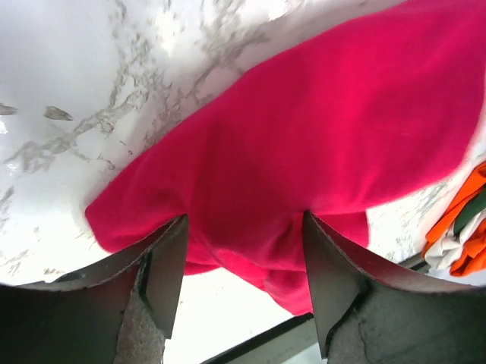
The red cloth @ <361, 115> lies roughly 77 mm from the fingertips.
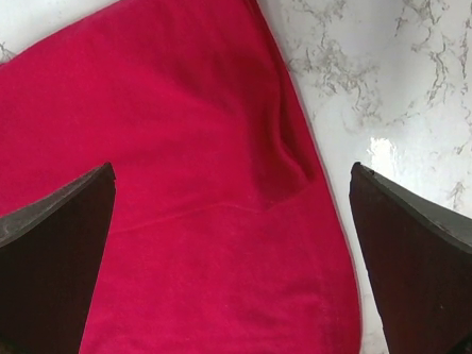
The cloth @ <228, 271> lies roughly 111 mm from the fingertips.
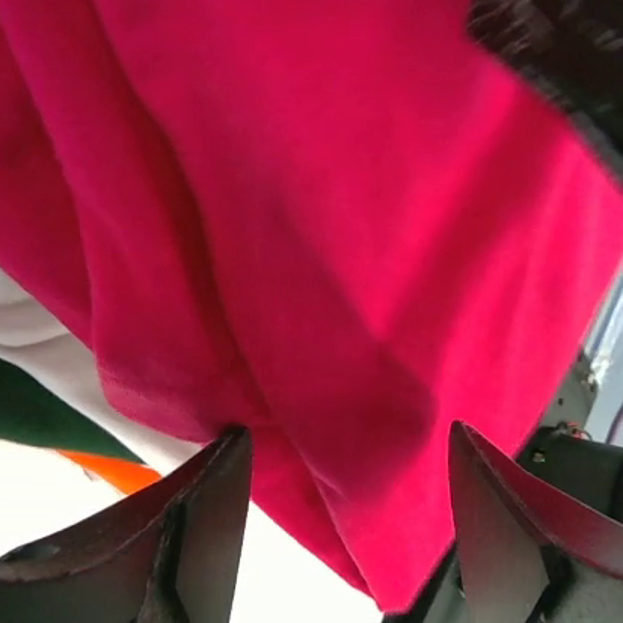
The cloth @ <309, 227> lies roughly 55 mm from the fingertips.
